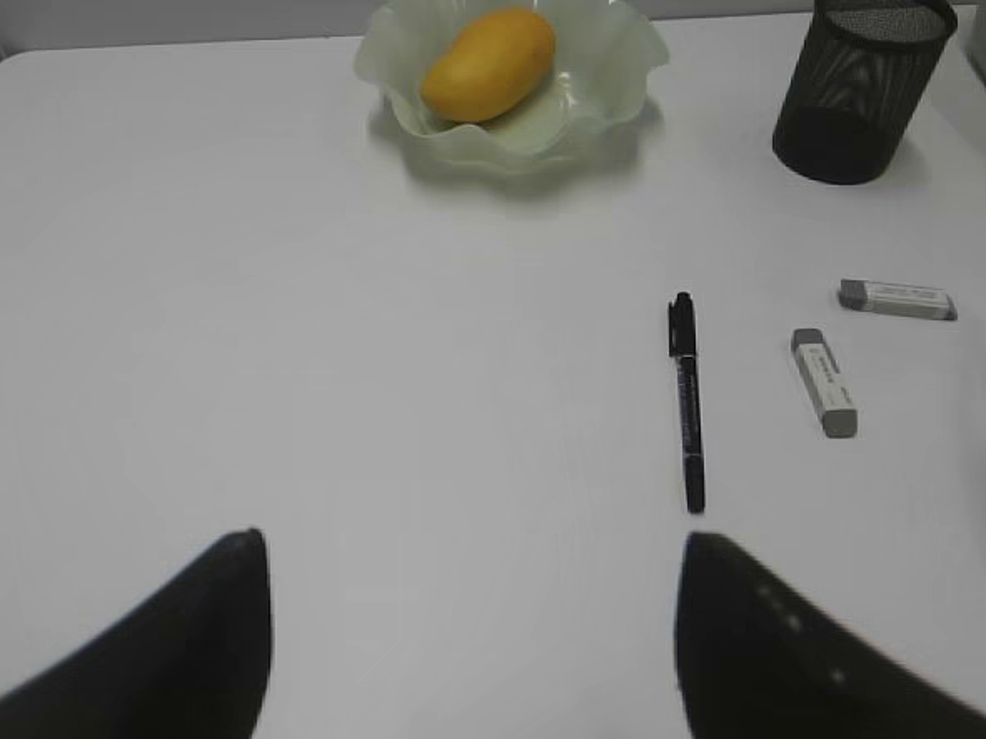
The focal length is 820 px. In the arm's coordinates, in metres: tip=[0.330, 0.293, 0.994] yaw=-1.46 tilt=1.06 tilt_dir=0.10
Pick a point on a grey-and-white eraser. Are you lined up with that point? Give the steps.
Grey-and-white eraser: at (816, 366)
Spot straight below the gripper: below the image
Error right in the image ~ 0.194 m
Error up in the image ~ 0.235 m
Image right, in the arm's axes = (cos(yaw), sin(yaw)) = (cos(-1.46), sin(-1.46)) = (0.111, -0.994)
Image up, in the arm's axes = (-sin(yaw), cos(yaw)) = (0.994, 0.111)
Move = error right * image right + error up * image up = 0.194 * (0.111, -0.994) + 0.235 * (0.994, 0.111) = (0.255, -0.167) m
Goal = tip + move = (0.330, 0.293) + (0.255, -0.167) = (0.585, 0.126) m
Distance to move = sqrt(0.255**2 + (-0.167)**2) = 0.305 m
Lined up (within 0.02 m)? 0.305 >= 0.02, so no
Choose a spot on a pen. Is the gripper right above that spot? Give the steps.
Pen: at (679, 312)
Spot straight below the gripper: below the image
Error right in the image ~ 0.129 m
Error up in the image ~ 0.275 m
Image right, in the arm's axes = (cos(yaw), sin(yaw)) = (cos(-1.46), sin(-1.46)) = (0.111, -0.994)
Image up, in the arm's axes = (-sin(yaw), cos(yaw)) = (0.994, 0.111)
Move = error right * image right + error up * image up = 0.129 * (0.111, -0.994) + 0.275 * (0.994, 0.111) = (0.288, -0.098) m
Goal = tip + move = (0.330, 0.293) + (0.288, -0.098) = (0.618, 0.195) m
Distance to move = sqrt(0.288**2 + (-0.098)**2) = 0.304 m
Lined up (within 0.02 m)? 0.304 >= 0.02, so no
